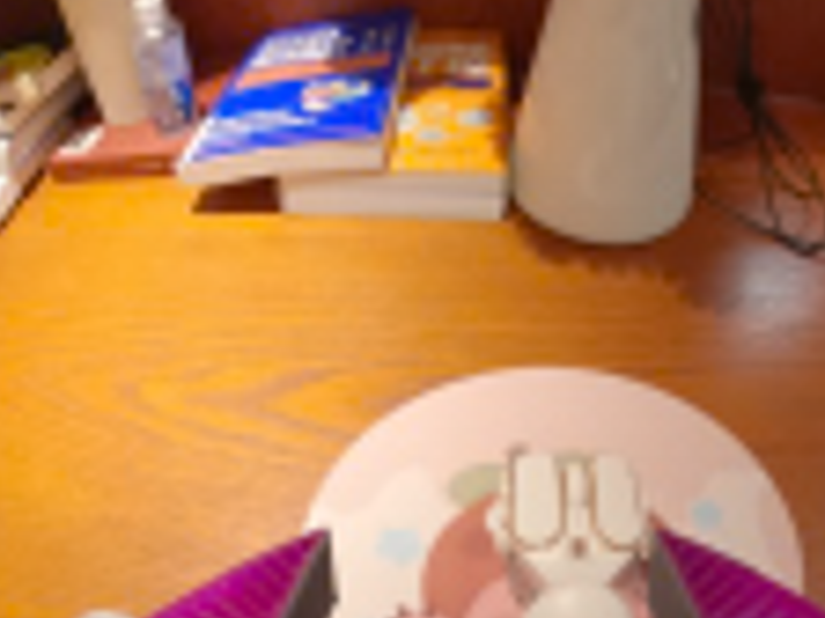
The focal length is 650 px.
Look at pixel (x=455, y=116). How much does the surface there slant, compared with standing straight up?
87°

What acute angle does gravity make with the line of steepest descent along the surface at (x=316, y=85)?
84°

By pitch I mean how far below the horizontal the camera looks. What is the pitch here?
47°

